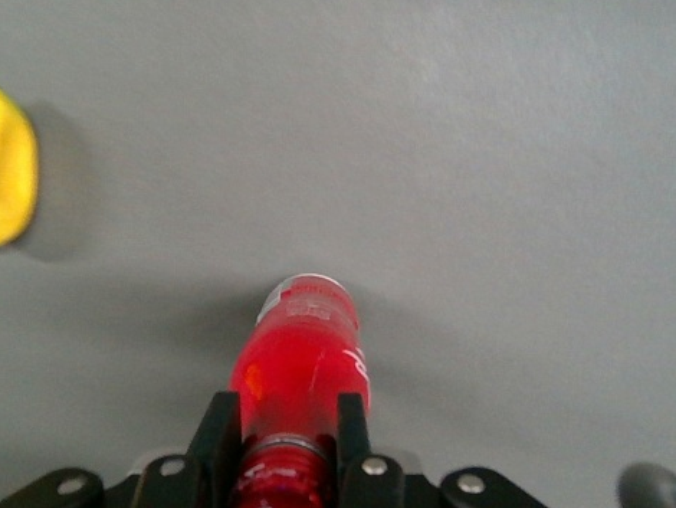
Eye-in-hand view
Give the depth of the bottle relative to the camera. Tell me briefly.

The camera is 17.2 cm from the bottle.

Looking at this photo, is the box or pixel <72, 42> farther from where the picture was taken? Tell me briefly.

No box in view, so I can't say.

